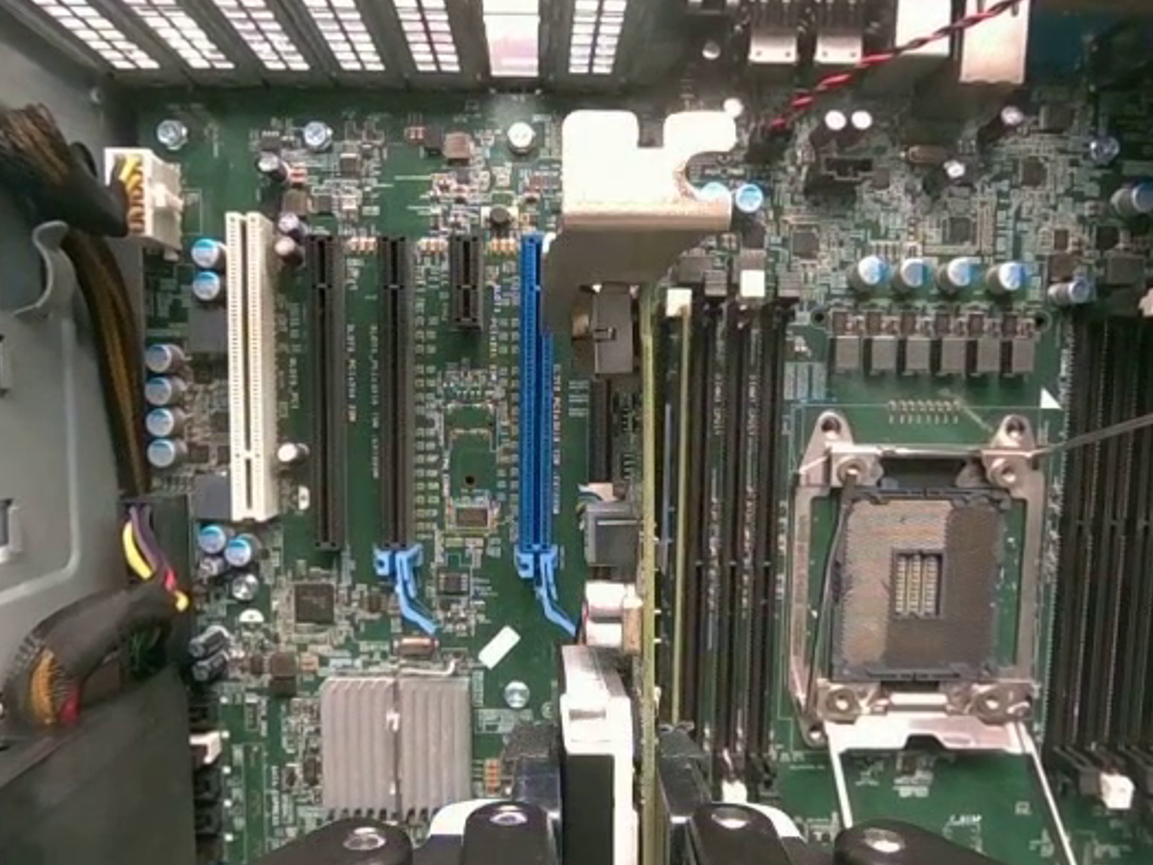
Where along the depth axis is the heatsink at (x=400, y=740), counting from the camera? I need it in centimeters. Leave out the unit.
25.9

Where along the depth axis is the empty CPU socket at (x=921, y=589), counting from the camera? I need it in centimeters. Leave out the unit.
26.1

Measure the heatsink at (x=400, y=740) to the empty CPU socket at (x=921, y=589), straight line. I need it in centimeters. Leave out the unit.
16.4

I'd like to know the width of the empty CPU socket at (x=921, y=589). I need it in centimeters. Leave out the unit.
7.4

